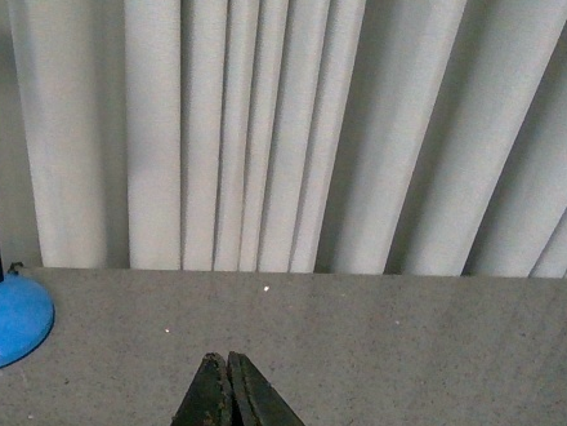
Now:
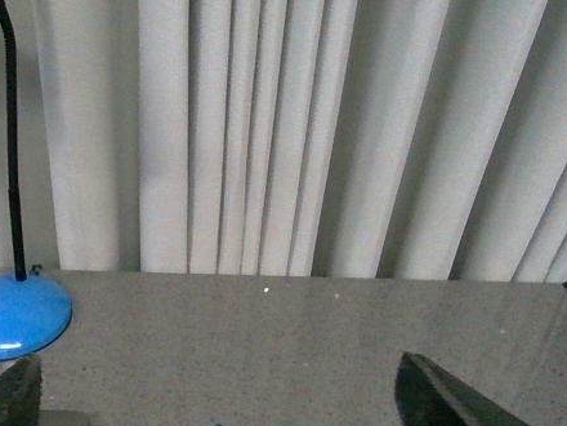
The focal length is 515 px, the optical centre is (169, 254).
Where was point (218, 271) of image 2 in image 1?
[214, 268]
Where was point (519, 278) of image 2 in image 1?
[538, 273]
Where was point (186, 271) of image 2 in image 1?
[179, 268]
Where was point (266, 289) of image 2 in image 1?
[266, 288]
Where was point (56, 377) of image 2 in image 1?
[35, 392]
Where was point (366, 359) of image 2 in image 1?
[377, 368]
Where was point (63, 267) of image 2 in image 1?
[46, 265]
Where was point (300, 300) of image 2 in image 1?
[304, 299]
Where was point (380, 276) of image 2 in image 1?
[389, 273]
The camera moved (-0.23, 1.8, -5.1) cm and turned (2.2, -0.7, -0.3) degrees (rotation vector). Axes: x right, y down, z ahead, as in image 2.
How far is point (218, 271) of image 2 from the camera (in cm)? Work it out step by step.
Match in image 1: (214, 268)
Lens distortion: small
Without the rotation = (214, 268) rotated by (-2.2, 0.7, 0.3) degrees = (220, 288)
Parallax in y = 288 − 271 = 17 px
Pixels from centre = 288 − 254 = 34 px
Depth = (focal length × move down − pixels from centre × move ahead) ÷ parallax = (515 × 1.8 − 34 × (-5.1)) ÷ 17 = (927 − (-173.4)) ÷ 17 = 1100.4 ÷ 17 = 64.7 cm
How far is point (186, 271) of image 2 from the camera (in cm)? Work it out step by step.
Match in image 1: (179, 268)
Lens distortion: small
Without the rotation = (179, 268) rotated by (-2.2, 0.7, 0.3) degrees = (185, 288)
Parallax in y = 288 − 271 = 17 px
Pixels from centre = 288 − 254 = 34 px
Depth = (focal length × move down − pixels from centre × move ahead) ÷ parallax = (515 × 1.8 − 34 × (-5.1)) ÷ 17 = (927 − (-173.4)) ÷ 17 = 1100.4 ÷ 17 = 64.7 cm
